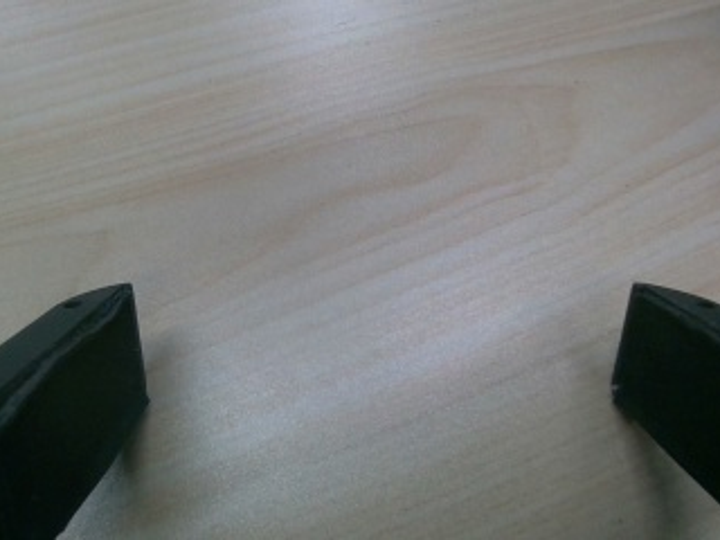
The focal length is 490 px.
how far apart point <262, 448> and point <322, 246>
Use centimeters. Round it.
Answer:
about 5 cm
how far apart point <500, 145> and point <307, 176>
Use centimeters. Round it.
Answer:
about 5 cm
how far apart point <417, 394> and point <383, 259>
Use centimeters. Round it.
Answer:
about 3 cm
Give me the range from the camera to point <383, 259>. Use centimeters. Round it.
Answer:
about 11 cm
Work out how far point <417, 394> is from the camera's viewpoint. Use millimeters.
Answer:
about 101 mm
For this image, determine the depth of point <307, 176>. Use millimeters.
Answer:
about 124 mm
